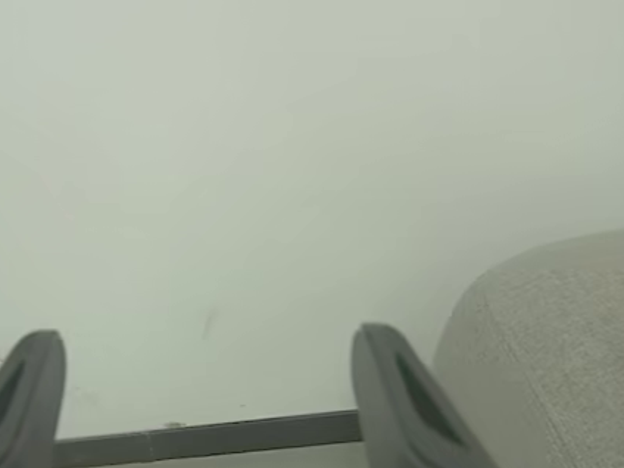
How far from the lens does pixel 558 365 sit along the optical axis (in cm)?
41.5

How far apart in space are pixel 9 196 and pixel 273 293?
293mm

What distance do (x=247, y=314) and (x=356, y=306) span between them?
0.115m

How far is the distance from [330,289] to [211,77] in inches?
9.85

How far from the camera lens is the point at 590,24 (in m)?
0.699

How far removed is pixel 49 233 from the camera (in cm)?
73.5

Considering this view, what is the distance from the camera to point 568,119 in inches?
28.81

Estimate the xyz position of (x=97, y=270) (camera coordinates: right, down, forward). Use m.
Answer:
(-0.225, 0.037, 0.756)

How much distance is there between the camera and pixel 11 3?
649 millimetres

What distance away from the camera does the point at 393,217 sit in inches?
29.82

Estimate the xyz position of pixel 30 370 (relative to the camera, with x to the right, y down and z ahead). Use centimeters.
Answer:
(-3.7, 1.8, 9.1)

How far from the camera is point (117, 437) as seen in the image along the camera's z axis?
841 millimetres

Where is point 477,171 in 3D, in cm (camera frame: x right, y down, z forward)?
(15.3, -5.6, 74.5)

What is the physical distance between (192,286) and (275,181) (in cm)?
14.3

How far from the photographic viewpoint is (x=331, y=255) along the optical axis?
0.769 m

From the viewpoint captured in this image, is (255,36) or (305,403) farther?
(305,403)

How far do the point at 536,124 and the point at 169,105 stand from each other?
0.336 m

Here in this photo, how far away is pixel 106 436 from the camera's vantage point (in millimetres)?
841

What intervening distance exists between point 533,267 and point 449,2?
27.6cm
